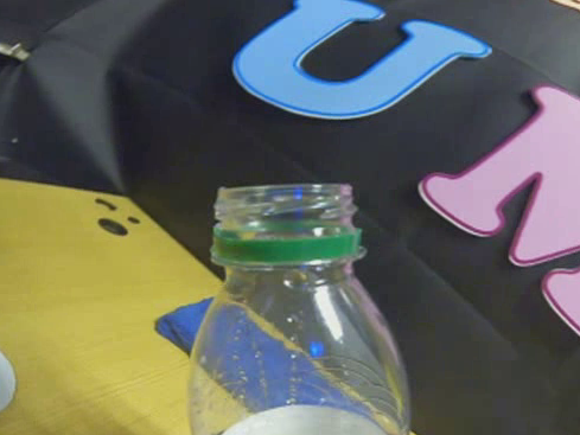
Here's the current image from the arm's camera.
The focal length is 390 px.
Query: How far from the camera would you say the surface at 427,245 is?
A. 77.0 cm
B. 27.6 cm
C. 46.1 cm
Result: C.
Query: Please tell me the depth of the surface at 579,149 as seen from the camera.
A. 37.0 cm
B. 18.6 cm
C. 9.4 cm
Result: A.
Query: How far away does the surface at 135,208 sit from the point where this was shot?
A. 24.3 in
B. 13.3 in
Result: A.
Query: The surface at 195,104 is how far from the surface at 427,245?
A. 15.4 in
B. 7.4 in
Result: A.
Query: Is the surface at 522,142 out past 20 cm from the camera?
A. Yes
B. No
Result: A.
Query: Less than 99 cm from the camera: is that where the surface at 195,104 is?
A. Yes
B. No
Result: A.
